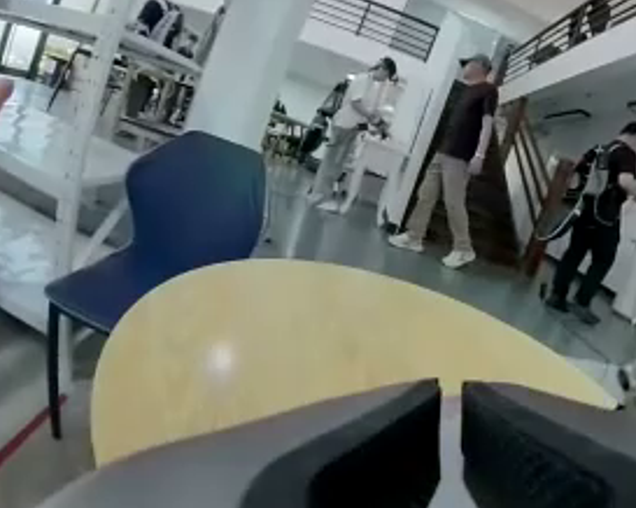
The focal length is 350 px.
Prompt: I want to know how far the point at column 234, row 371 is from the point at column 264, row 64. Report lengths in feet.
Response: 3.8ft.

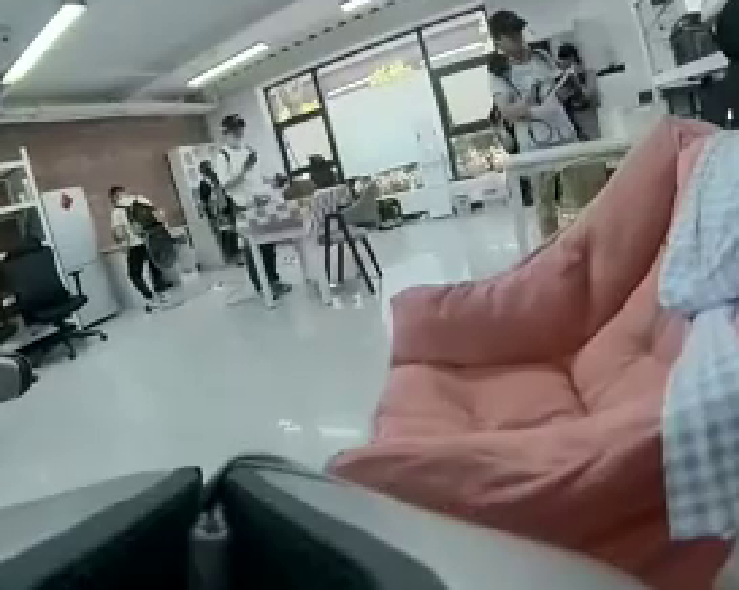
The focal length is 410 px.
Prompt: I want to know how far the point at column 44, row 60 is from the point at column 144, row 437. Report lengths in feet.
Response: 12.7ft.

